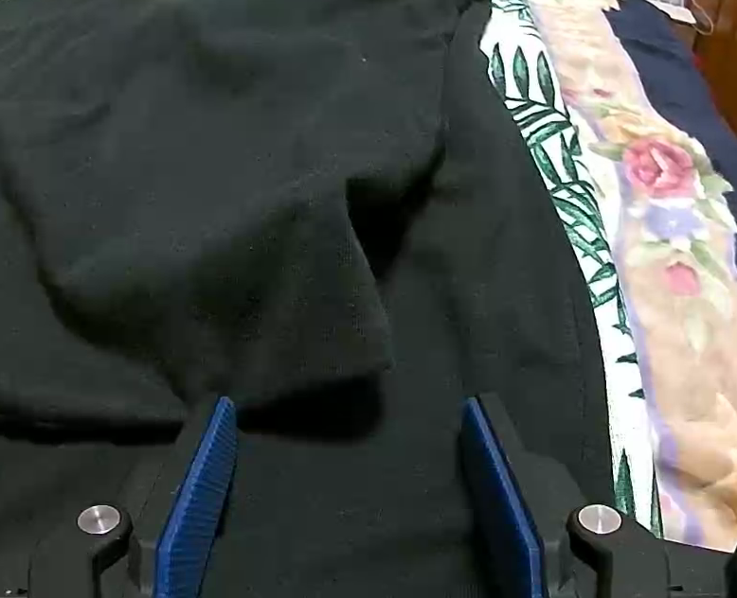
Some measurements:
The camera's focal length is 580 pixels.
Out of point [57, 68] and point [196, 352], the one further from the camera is point [57, 68].
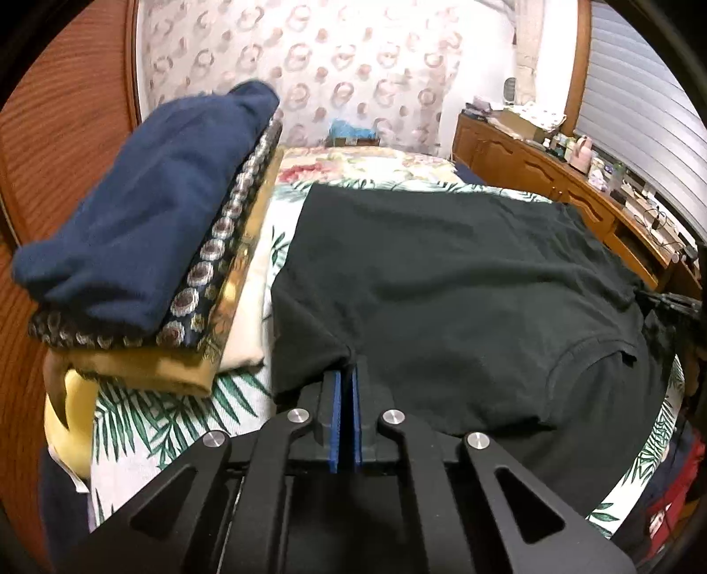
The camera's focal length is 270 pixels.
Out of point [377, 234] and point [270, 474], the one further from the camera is point [377, 234].
